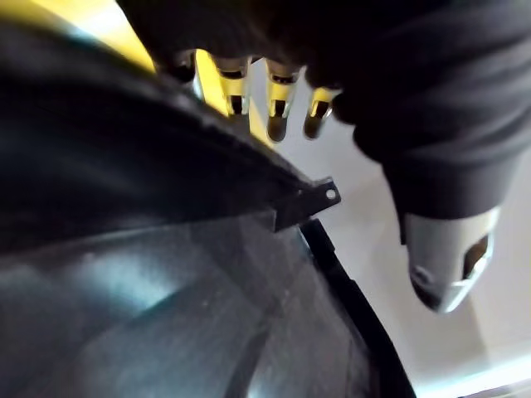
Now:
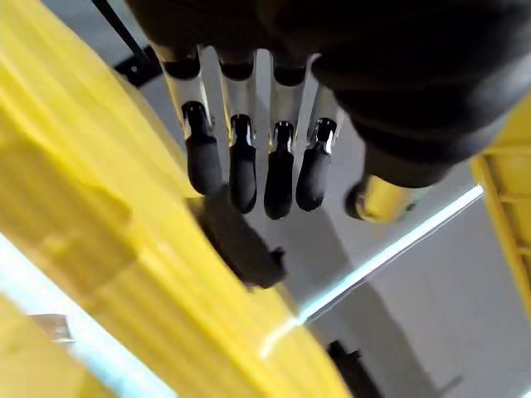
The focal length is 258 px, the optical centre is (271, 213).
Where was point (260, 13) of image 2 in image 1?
on the gripper
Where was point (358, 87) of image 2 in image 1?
on the gripper
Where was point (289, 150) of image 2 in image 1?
moved
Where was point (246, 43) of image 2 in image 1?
on the gripper
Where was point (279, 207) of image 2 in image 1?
moved
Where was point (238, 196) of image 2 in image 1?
moved
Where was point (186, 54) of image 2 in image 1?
on the gripper
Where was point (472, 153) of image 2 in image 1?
on the gripper
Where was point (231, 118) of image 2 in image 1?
moved
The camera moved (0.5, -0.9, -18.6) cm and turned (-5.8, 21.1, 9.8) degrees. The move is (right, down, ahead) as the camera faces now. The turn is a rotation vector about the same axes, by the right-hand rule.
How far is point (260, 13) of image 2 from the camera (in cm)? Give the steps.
In image 1: it moves with the camera, so can't triangulate
Depth ~ 5.9 cm
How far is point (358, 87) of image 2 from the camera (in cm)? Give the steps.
In image 1: it moves with the camera, so can't triangulate
Depth ~ 5.9 cm
